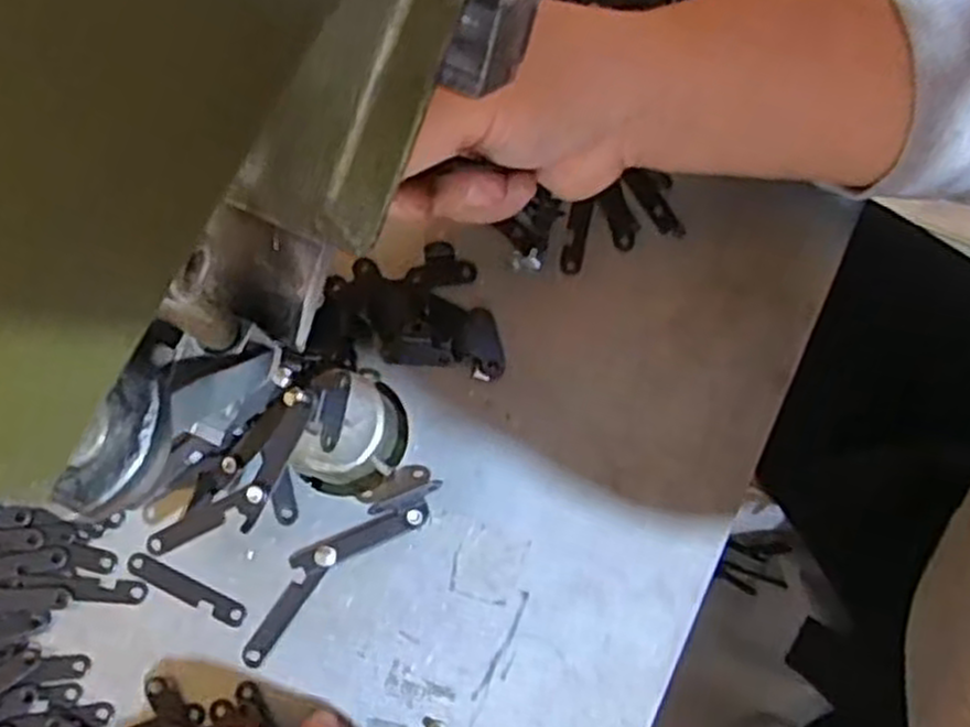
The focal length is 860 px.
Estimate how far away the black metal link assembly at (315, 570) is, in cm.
32.7
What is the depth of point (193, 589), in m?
0.329
